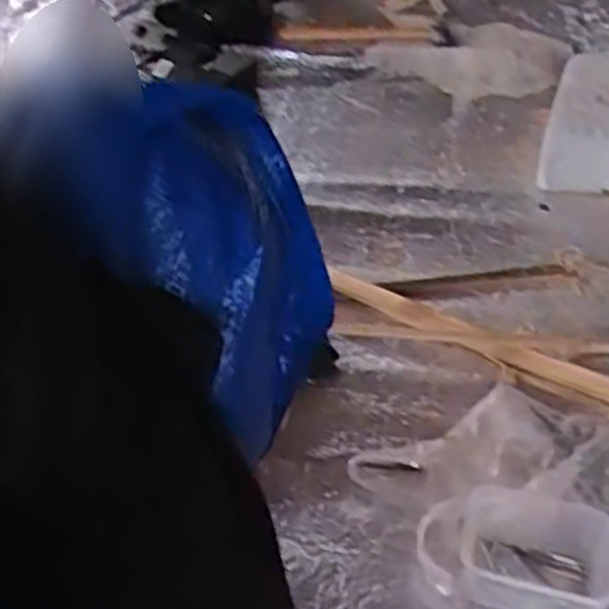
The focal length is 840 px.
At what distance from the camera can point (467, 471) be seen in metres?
0.667

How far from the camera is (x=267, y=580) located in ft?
0.956

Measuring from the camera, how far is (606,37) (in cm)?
118.8

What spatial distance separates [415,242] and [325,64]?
40.1 centimetres

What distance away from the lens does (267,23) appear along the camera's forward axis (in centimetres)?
129.9

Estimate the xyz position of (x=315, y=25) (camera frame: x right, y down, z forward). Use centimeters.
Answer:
(1.7, -44.1, 130.6)

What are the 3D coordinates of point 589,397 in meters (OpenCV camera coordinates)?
(0.250, 0.081, 0.737)

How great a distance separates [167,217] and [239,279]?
3.7cm

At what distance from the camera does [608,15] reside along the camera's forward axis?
1204mm

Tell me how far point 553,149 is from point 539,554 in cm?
50.5

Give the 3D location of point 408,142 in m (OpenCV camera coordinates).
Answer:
(0.131, -0.204, 1.046)

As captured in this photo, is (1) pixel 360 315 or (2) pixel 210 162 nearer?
(2) pixel 210 162

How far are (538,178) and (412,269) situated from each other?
215 mm

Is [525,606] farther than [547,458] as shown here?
No

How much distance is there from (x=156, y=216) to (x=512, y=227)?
0.694 m

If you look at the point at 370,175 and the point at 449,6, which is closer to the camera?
the point at 370,175

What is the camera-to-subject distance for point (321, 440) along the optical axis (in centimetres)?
72.8

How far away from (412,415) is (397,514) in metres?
0.104

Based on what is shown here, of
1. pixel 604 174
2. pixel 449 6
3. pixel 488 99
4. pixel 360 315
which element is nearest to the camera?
pixel 360 315

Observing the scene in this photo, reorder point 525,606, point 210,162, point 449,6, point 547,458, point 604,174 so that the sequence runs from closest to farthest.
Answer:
point 210,162 → point 525,606 → point 547,458 → point 604,174 → point 449,6

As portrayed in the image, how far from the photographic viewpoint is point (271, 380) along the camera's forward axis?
1.174ft

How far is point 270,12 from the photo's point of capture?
52.45 inches

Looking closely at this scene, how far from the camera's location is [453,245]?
902 millimetres
